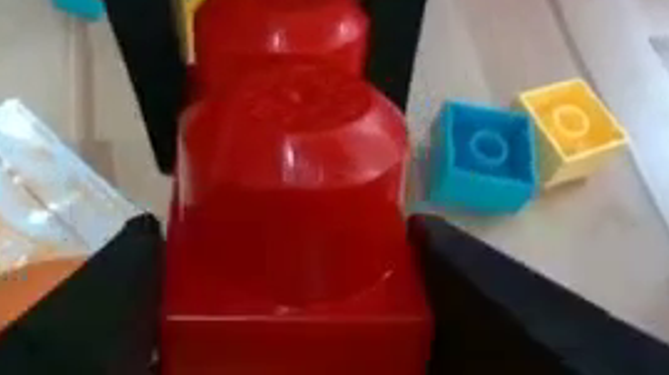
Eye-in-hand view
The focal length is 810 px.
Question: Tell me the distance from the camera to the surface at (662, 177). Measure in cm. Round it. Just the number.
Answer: 34

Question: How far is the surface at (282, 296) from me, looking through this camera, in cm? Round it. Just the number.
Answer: 9

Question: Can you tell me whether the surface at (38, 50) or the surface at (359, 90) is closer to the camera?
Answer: surface at (359, 90)

